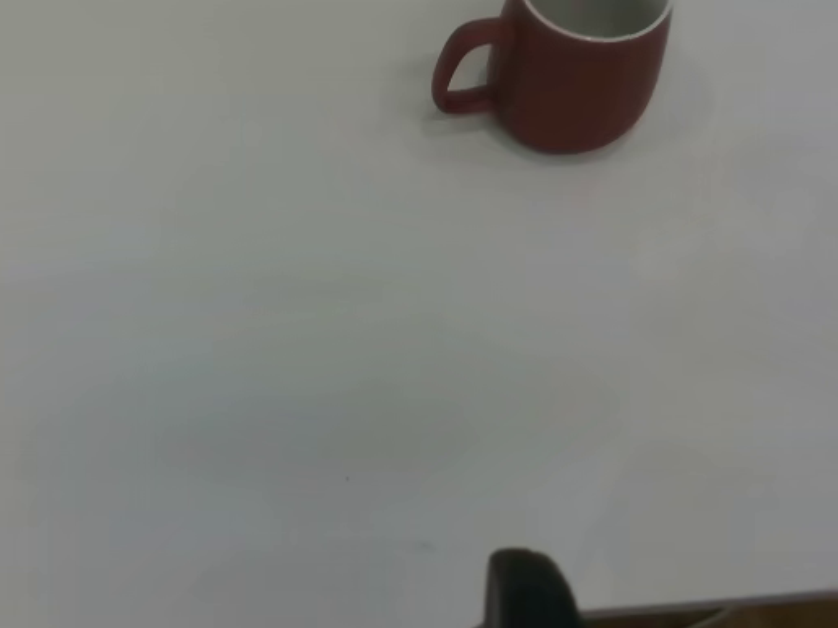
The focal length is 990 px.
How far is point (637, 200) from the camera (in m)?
0.559
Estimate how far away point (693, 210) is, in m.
0.556
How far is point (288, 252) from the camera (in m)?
0.546
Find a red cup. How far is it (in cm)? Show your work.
Location: (575, 54)
Opposite edges: (435, 71), (658, 71)
Size in pixels = 658 - 435 = 223 px
Real size ≈ 11.5 cm
Distance from the camera = focal length · real size / size in pixels = 990 · 11.5 / 223 = 51.1 cm
